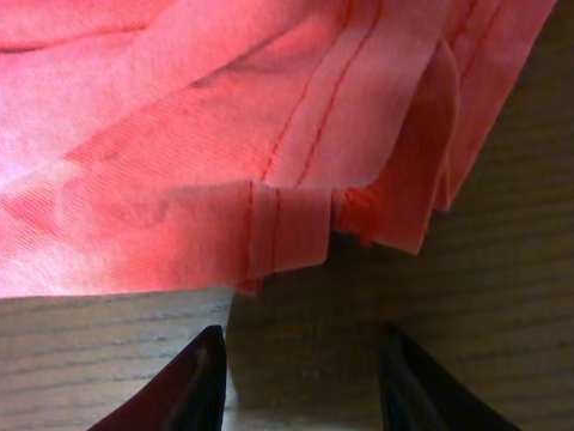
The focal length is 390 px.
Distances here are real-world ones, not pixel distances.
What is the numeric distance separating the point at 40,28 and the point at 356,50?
0.078 m

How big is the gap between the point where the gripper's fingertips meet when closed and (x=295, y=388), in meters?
0.012

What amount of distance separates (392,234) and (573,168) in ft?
0.162

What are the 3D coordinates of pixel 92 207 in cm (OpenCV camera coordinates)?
(-4.4, -0.2, 9.0)

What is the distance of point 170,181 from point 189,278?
0.077 feet

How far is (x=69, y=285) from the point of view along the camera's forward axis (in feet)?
0.317

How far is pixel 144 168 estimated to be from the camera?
88 mm

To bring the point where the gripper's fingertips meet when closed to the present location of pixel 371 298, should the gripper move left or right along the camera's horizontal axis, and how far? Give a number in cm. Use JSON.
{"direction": "right", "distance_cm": 1.9}

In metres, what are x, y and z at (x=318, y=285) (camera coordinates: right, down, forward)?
(0.008, 0.018, 0.101)

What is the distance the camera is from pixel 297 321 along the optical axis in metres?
0.102

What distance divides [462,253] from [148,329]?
86 mm

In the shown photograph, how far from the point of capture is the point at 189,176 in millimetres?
87

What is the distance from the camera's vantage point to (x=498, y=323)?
0.309 ft

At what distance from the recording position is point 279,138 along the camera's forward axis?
8.3 cm

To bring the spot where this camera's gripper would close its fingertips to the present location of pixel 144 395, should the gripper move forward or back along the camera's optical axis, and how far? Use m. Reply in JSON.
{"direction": "back", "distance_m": 0.032}

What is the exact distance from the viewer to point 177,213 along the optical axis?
0.090m

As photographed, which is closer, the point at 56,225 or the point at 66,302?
the point at 56,225

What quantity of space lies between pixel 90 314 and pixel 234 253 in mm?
51

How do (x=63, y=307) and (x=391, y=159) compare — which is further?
(x=63, y=307)

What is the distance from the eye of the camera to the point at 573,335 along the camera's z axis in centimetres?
9.1

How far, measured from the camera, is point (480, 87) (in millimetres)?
92

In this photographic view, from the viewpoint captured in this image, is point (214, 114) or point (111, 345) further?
point (111, 345)

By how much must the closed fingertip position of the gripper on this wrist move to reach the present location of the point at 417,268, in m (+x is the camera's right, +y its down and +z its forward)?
(0.031, -0.021, 0.003)

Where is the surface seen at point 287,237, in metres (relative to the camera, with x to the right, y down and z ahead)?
(0.000, 0.005, 0.091)

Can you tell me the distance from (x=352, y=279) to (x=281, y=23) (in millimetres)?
63
